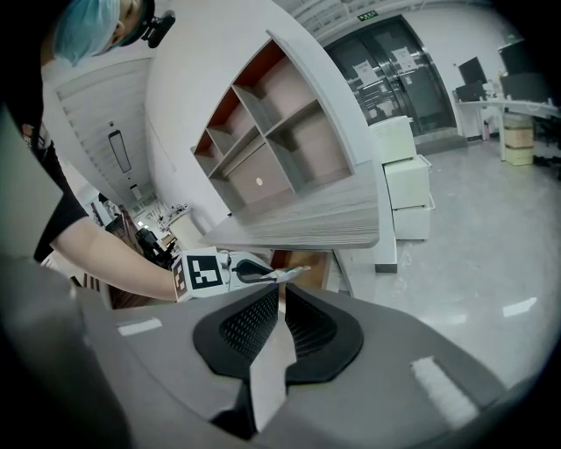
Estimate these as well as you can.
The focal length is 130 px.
* **the surface at (x=191, y=234) or the surface at (x=305, y=207) farther away:** the surface at (x=191, y=234)
* **the surface at (x=252, y=269) or the surface at (x=233, y=296) farther away:** the surface at (x=252, y=269)
* **the surface at (x=247, y=161) or the surface at (x=329, y=117) farther away:** the surface at (x=247, y=161)
* **line length the surface at (x=233, y=296) to the surface at (x=305, y=207):** 32 cm
* **the surface at (x=191, y=234)–the surface at (x=247, y=161) distance:** 137 cm
* **real distance the surface at (x=252, y=269) to the surface at (x=329, y=117):** 47 cm
* **depth of the surface at (x=252, y=270):** 28 cm
